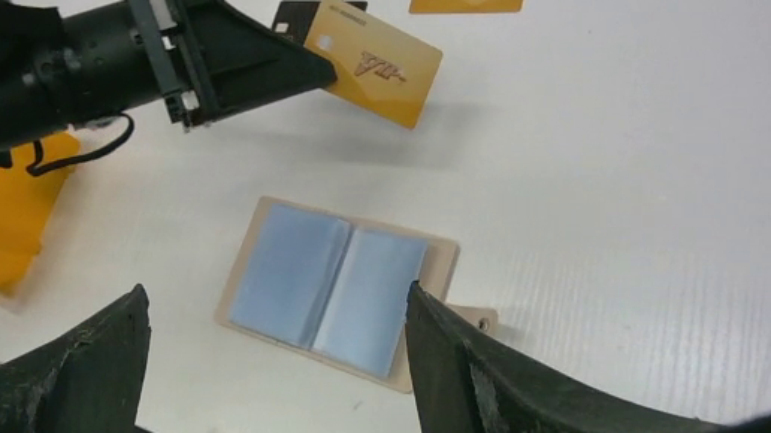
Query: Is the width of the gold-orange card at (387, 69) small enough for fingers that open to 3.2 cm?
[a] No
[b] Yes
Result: [a] No
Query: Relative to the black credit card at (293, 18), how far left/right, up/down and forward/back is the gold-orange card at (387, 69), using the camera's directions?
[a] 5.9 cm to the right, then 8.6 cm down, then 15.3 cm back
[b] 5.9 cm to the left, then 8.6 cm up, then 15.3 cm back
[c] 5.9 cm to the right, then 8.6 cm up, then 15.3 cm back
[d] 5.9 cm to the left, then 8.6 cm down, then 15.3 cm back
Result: [a] 5.9 cm to the right, then 8.6 cm down, then 15.3 cm back
